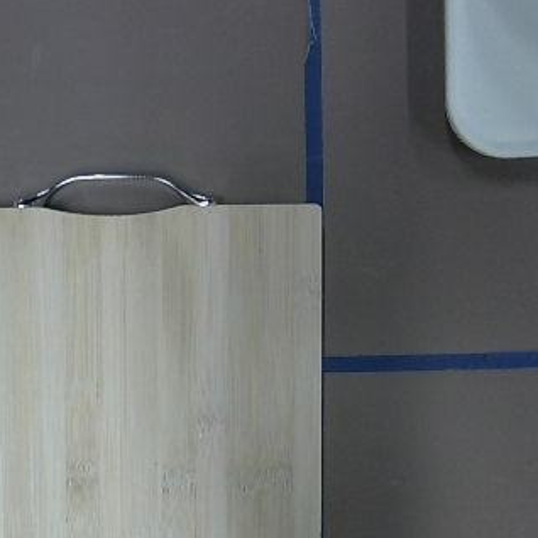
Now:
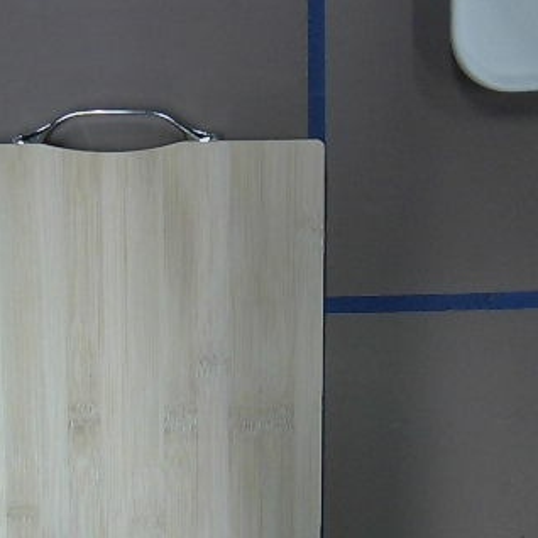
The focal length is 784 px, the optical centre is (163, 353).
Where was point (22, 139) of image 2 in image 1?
[23, 203]
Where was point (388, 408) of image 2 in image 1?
[386, 467]
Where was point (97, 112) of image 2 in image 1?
[97, 177]
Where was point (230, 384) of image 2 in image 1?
[229, 445]
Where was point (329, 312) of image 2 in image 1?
[327, 371]
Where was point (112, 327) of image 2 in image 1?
[111, 387]
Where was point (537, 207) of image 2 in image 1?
[531, 269]
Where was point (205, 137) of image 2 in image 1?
[204, 202]
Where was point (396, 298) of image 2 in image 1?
[393, 358]
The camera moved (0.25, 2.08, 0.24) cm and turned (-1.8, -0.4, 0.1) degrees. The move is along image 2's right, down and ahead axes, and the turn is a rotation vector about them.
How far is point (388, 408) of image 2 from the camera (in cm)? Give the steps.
Match in image 1: (386, 467)
Lens distortion: small
Without the rotation = (386, 467) rotated by (1.8, 0.4, -0.1) degrees = (391, 442)
Parallax in y = 442 - 408 = 34 px
Pixels from centre = 442 - 353 = 89 px
Depth = (focal length * move down - pixels from centre * move ahead) / parallax = (784 * 2.08 - 89 * 0.24) / 34 = (1630.72 - 21.36) / 34 = 1609.36 / 34 = 47.3 cm
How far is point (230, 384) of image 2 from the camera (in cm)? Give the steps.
Match in image 1: (229, 445)
Lens distortion: small
Without the rotation = (229, 445) rotated by (1.8, 0.4, -0.1) degrees = (234, 420)
Parallax in y = 420 - 384 = 36 px
Pixels from centre = 420 - 353 = 67 px
Depth = (focal length * move down - pixels from centre * move ahead) / parallax = (784 * 2.08 - 67 * 0.24) / 36 = (1630.72 - 16.08) / 36 = 1614.64 / 36 = 44.9 cm
